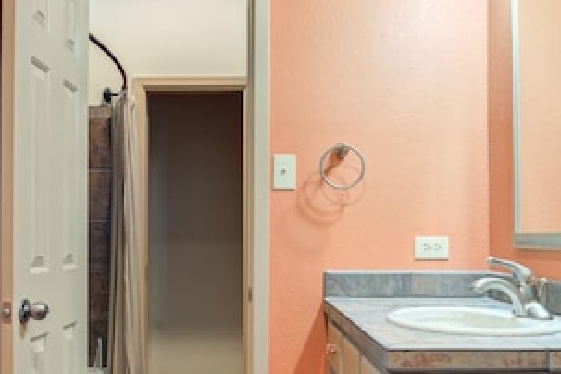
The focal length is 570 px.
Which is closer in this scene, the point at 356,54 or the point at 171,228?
the point at 356,54

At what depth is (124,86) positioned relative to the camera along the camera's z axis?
3281mm

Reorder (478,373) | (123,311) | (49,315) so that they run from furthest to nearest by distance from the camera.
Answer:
(123,311) > (49,315) > (478,373)

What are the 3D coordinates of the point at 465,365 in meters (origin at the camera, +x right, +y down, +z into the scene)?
(0.35, 0.34, 1.10)

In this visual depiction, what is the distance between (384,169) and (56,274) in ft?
3.82

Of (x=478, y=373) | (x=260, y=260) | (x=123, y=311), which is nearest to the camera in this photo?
(x=478, y=373)

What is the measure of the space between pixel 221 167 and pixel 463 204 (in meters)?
2.50

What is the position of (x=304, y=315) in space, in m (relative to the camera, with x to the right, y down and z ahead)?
(0.08, 0.46, 2.00)

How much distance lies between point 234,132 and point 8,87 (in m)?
2.97

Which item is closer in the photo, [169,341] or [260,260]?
[260,260]

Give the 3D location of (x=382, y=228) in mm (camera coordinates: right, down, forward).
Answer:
(357, 154, 2061)

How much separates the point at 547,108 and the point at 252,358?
1.22 metres

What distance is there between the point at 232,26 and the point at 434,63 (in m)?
1.75

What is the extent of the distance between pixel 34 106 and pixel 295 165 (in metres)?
0.89

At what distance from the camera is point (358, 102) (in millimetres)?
2101

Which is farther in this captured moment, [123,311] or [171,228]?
[171,228]

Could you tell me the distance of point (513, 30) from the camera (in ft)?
6.40

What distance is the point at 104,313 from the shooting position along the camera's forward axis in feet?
10.5

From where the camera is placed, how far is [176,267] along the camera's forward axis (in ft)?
13.9

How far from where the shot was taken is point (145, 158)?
11.8ft

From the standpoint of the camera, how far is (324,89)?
2096mm

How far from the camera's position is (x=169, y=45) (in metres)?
3.55

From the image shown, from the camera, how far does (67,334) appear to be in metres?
1.75
